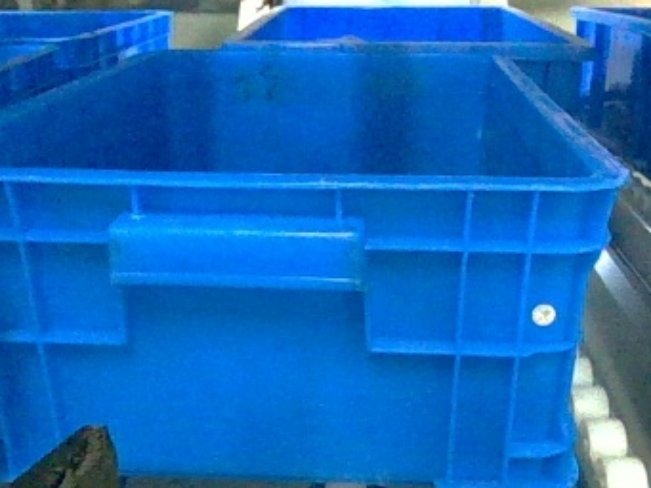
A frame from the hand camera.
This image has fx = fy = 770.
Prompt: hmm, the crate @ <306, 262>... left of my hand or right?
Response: I'd say left.

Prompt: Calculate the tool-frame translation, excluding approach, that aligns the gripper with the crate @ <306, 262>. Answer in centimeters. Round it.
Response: Move the gripper 3 centimeters left and 8 centimeters down.

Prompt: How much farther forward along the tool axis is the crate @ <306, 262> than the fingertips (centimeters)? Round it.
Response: 19 centimeters ahead.

